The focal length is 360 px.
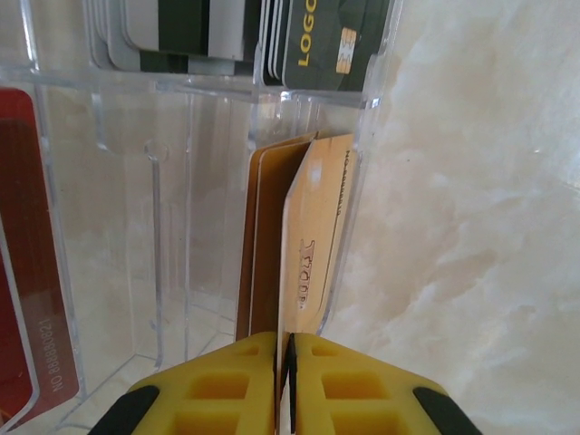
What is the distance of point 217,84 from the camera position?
0.439 feet

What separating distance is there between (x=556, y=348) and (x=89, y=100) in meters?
0.220

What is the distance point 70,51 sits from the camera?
14.1 centimetres

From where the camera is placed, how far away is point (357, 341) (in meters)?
0.165

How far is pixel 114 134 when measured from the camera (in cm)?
15.1

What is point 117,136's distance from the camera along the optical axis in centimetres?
15.1

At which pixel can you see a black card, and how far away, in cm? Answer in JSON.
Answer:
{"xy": [317, 37], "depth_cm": 7.9}

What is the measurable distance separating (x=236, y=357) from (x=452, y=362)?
4.90 inches

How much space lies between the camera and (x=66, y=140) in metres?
0.157

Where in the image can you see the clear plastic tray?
[173, 91]

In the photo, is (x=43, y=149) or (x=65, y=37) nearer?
(x=65, y=37)

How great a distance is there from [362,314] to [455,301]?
1.55 inches

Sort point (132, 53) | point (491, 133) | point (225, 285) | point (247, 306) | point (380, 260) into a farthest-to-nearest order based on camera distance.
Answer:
point (225, 285)
point (380, 260)
point (491, 133)
point (247, 306)
point (132, 53)

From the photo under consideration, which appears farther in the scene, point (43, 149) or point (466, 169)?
point (43, 149)

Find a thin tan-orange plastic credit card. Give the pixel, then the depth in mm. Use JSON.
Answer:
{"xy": [313, 236], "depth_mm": 112}

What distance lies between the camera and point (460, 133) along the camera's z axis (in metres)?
0.123

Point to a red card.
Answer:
(27, 255)

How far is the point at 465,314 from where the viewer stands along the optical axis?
0.149 metres

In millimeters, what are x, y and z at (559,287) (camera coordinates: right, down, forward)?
(106, 26, 136)

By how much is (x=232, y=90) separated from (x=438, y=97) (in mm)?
73

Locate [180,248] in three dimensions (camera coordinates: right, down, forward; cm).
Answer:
(-4.8, 1.3, 16.6)
